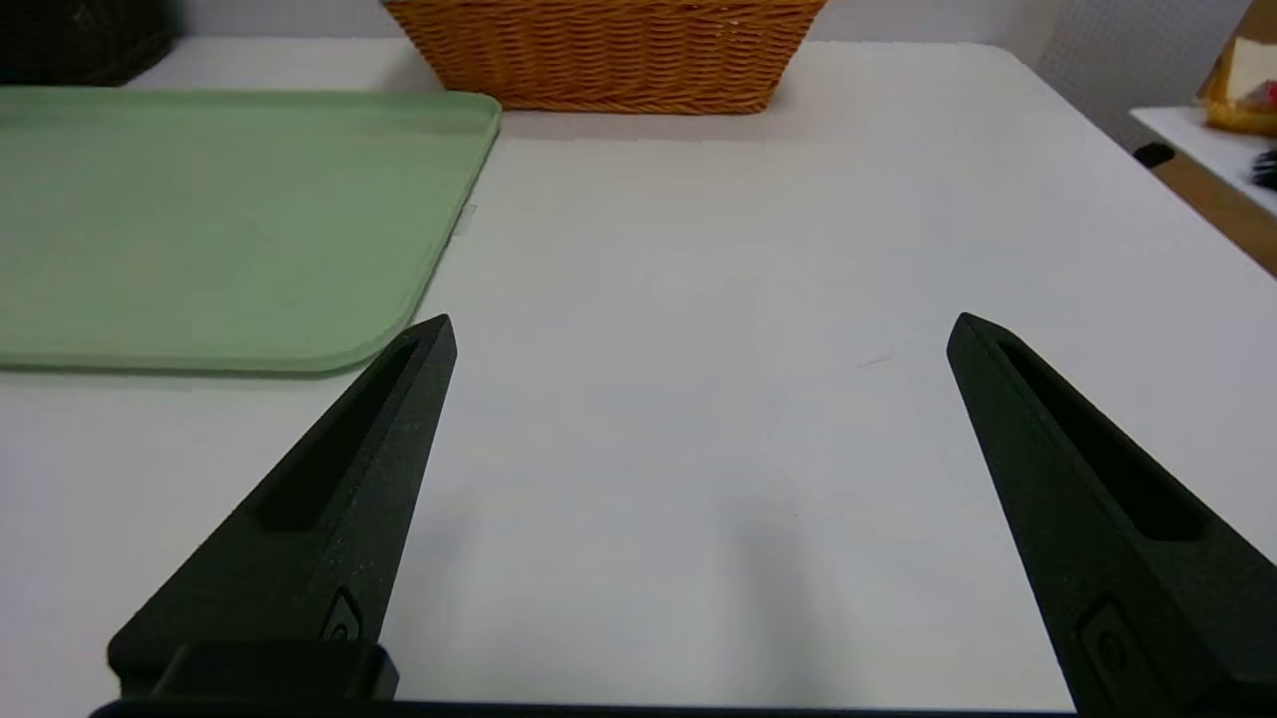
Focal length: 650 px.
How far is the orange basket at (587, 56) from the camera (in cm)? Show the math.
Real size ~ 23.2 cm
Edges: (425, 57), (790, 57)
Size in the image = 790 - 425 = 365 px
Depth = focal length * real size / size in the image = 650 * 23.2 / 365 = 41.3 cm
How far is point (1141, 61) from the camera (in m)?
1.14
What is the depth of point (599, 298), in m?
0.29
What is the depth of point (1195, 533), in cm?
7.9
